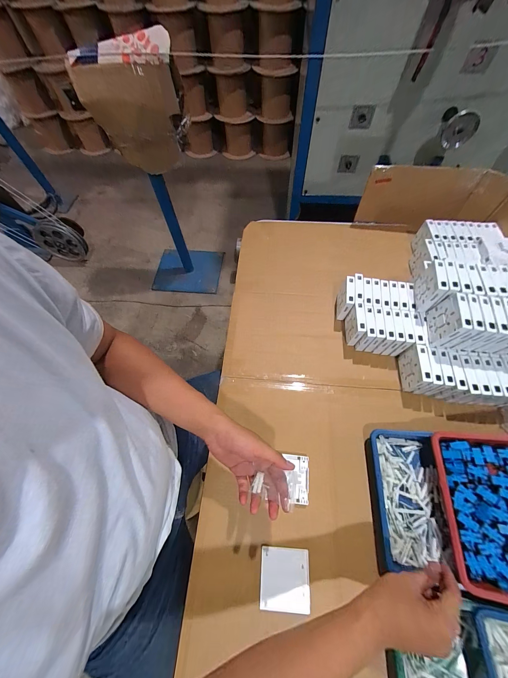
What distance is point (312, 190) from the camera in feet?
4.397

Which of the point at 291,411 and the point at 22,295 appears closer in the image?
the point at 22,295

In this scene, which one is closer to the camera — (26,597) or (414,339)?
(26,597)

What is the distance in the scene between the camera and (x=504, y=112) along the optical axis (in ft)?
3.420

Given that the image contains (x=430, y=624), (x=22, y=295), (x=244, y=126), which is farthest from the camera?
(x=244, y=126)

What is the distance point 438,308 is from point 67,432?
0.685 m

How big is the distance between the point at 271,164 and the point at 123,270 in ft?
5.365

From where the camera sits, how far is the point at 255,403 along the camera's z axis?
1.928ft

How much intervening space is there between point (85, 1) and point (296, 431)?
2474 mm

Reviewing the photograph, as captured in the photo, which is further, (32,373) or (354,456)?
(354,456)

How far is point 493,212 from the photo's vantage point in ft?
2.347

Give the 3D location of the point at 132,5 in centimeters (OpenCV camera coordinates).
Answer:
(-68.3, -186.8, 136.3)

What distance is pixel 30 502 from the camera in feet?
0.604

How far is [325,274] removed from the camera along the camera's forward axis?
0.745m

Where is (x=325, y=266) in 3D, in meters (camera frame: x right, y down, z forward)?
(0.223, -0.224, 0.758)

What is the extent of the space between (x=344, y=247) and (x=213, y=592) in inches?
35.84

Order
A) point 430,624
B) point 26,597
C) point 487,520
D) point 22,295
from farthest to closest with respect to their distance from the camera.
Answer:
point 487,520 → point 430,624 → point 22,295 → point 26,597

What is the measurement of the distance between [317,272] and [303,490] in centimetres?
58.0

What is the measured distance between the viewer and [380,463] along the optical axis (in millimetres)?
503

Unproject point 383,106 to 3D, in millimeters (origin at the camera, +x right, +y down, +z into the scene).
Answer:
(535, -964, 1008)

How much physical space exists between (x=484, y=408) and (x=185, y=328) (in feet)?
4.513

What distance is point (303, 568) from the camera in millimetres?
445

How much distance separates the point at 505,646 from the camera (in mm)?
353
